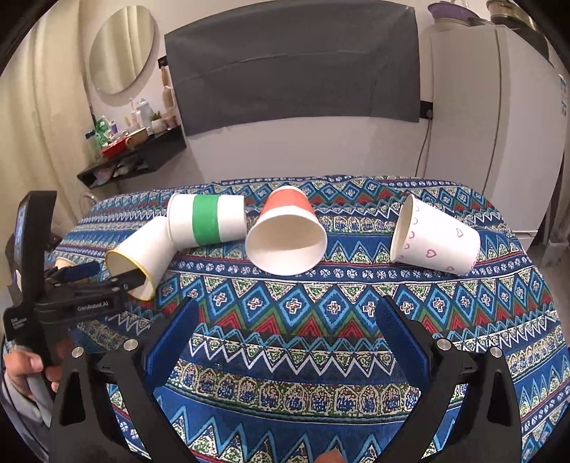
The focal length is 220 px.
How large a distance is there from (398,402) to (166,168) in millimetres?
1342

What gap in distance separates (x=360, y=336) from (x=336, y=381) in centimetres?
4.5

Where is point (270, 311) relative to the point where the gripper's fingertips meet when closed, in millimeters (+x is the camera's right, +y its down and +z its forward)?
(-14, 31, 66)

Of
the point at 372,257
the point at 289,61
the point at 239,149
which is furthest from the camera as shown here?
the point at 239,149

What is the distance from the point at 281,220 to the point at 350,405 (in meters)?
0.165

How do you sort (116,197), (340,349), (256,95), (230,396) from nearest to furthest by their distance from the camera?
(230,396)
(340,349)
(116,197)
(256,95)

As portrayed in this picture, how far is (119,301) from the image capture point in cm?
12.7

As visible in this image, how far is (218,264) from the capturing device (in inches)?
9.76

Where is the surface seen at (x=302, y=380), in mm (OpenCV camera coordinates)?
(14, 109, 141)

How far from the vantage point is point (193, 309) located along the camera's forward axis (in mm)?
102

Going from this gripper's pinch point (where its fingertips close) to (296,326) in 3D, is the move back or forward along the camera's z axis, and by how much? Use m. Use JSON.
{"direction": "forward", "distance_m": 0.050}

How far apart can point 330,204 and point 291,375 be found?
0.782 feet

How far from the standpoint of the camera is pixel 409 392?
116mm

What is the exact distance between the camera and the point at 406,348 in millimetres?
71

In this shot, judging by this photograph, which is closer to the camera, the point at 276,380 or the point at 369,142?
the point at 276,380

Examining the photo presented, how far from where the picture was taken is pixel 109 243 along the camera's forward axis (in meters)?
0.311

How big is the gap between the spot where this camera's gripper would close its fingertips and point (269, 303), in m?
0.077

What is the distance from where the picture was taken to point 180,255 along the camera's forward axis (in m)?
0.266

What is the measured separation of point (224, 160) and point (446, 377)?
1154mm

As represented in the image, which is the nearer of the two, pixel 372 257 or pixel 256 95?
pixel 372 257

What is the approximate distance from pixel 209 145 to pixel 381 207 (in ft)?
3.206

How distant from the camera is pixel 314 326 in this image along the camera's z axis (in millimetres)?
177

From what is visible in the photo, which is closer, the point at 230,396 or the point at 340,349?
the point at 230,396

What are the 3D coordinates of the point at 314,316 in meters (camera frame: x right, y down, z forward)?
(0.026, 0.070, 0.185)

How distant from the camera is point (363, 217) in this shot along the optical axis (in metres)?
0.280

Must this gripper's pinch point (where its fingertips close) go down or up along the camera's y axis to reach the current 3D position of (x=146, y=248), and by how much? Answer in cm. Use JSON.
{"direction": "up", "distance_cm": 2.5}

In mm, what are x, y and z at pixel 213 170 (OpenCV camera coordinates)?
(-382, -360, 1100)
